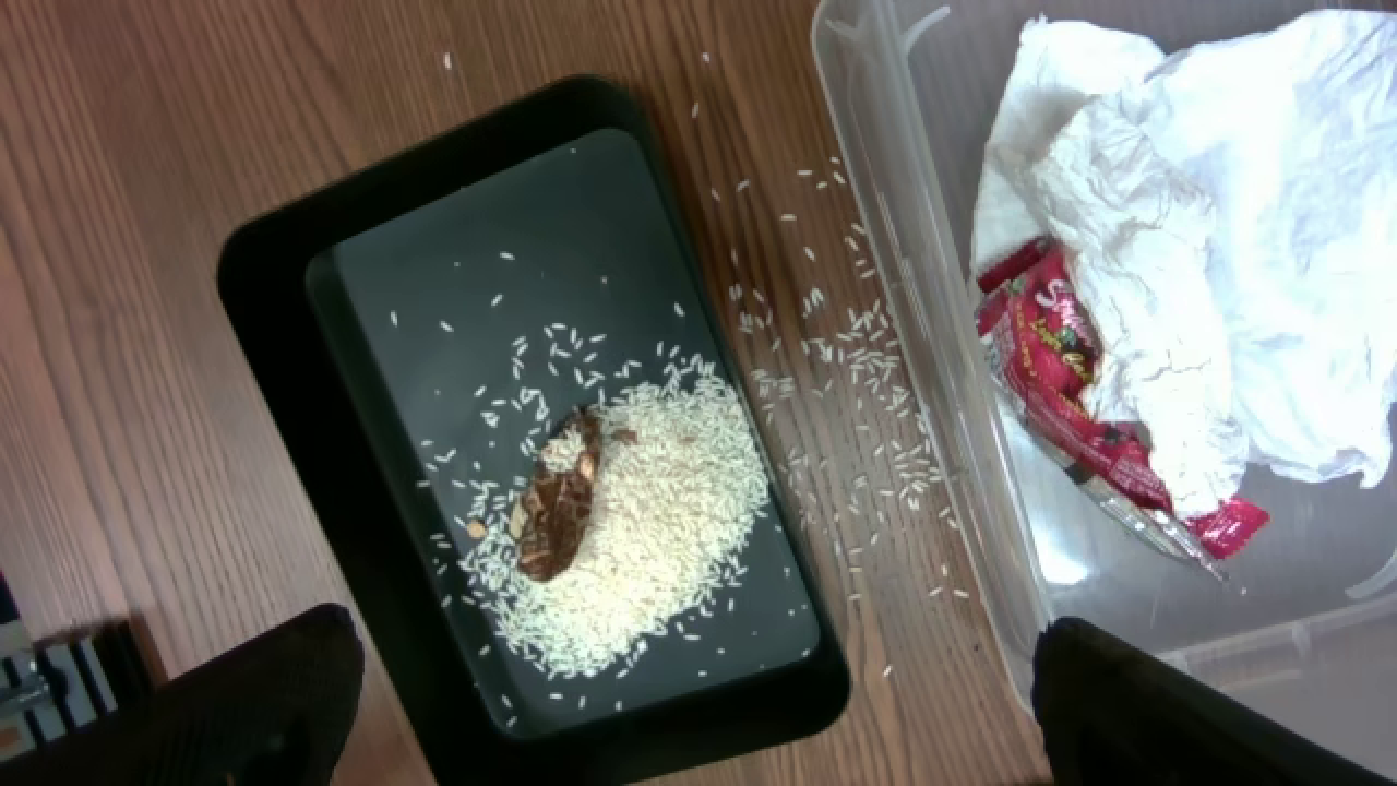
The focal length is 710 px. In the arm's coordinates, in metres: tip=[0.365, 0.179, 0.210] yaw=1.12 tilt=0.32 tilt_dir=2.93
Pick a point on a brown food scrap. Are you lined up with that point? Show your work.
Brown food scrap: at (555, 503)
Where the gripper would land: (738, 405)
Offset right in the image ≈ -0.074 m
Offset up in the image ≈ -0.039 m
Image right, in the arm's axes = (cos(yaw), sin(yaw)) = (cos(1.12), sin(1.12)) = (0.436, 0.900)
Image up, in the arm's axes = (-sin(yaw), cos(yaw)) = (-0.900, 0.436)
Move = offset right × image right + offset up × image up = -0.074 × (0.436, 0.900) + (-0.039) × (-0.900, 0.436) = (0.003, -0.084) m
Goal = tip + move = (0.365, 0.179) + (0.003, -0.084) = (0.368, 0.095) m
Length of the move = √(0.003² + (-0.084)²) = 0.084 m
Lined up (within 0.02 m)? 0.084 ≥ 0.02, so no
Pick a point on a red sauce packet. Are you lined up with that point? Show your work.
Red sauce packet: at (1035, 328)
Where the gripper would land: (738, 405)
Offset right in the image ≈ 0.111 m
Offset up in the image ≈ 0.036 m
Image right, in the arm's axes = (cos(yaw), sin(yaw)) = (cos(1.12), sin(1.12)) = (0.436, 0.900)
Image up, in the arm's axes = (-sin(yaw), cos(yaw)) = (-0.900, 0.436)
Move = offset right × image right + offset up × image up = 0.111 × (0.436, 0.900) + 0.036 × (-0.900, 0.436) = (0.016, 0.116) m
Goal = tip + move = (0.365, 0.179) + (0.016, 0.116) = (0.381, 0.295) m
Length of the move = √(0.016² + 0.116²) = 0.117 m
Lined up (within 0.02 m)? 0.117 ≥ 0.02, so no
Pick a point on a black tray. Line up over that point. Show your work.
Black tray: at (433, 210)
Where the gripper would land: (738, 405)
Offset right in the image ≈ -0.131 m
Offset up in the image ≈ 0.081 m
Image right, in the arm's axes = (cos(yaw), sin(yaw)) = (cos(1.12), sin(1.12)) = (0.436, 0.900)
Image up, in the arm's axes = (-sin(yaw), cos(yaw)) = (-0.900, 0.436)
Move = offset right × image right + offset up × image up = -0.131 × (0.436, 0.900) + 0.081 × (-0.900, 0.436) = (-0.130, -0.083) m
Goal = tip + move = (0.365, 0.179) + (-0.130, -0.083) = (0.235, 0.096) m
Length of the move = √((-0.130)² + (-0.083)²) = 0.154 m
Lined up to begin with (within 0.02 m)? 0.154 ≥ 0.02, so no
